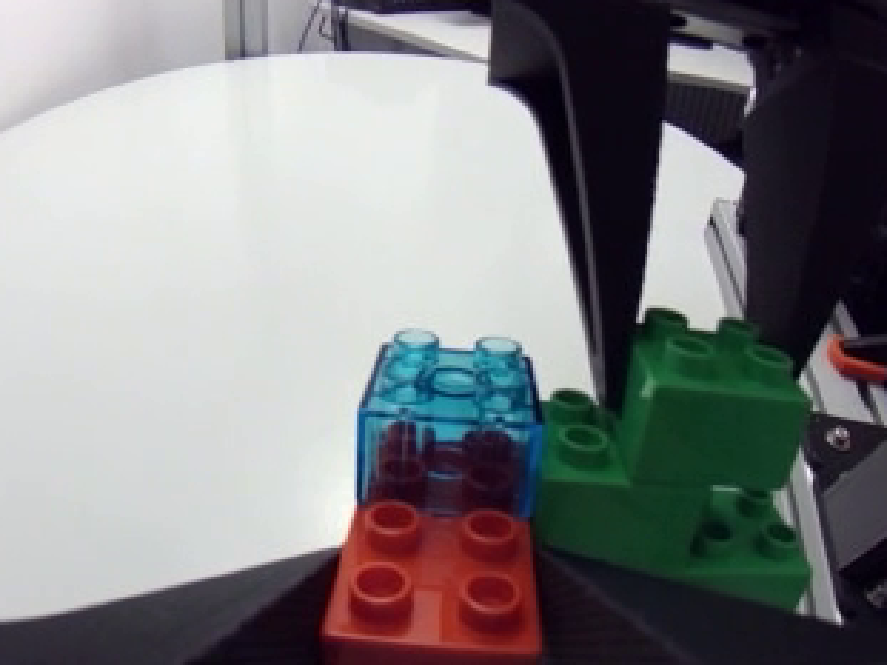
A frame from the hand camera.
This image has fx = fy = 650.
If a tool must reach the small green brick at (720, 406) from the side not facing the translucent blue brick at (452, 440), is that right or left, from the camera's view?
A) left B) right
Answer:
B
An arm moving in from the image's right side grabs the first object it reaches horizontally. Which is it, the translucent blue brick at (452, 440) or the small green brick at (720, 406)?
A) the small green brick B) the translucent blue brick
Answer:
A
